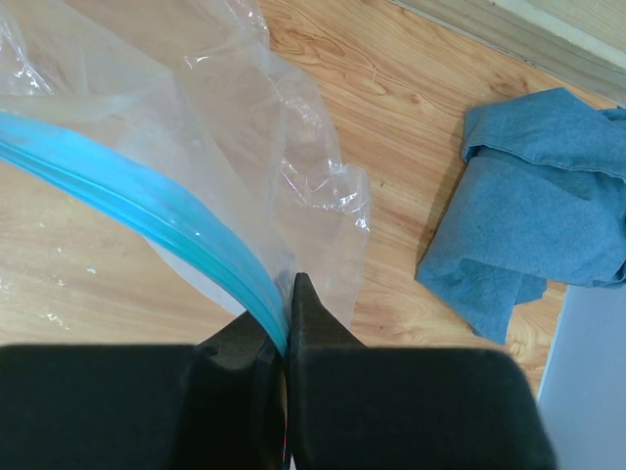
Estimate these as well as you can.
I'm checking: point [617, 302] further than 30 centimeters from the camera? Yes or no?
Yes.

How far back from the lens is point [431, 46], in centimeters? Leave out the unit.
36.3

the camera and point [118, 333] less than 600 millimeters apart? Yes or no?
Yes.

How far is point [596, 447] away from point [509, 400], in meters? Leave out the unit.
0.531

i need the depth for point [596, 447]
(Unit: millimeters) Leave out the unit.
412

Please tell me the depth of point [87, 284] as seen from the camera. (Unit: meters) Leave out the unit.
0.281

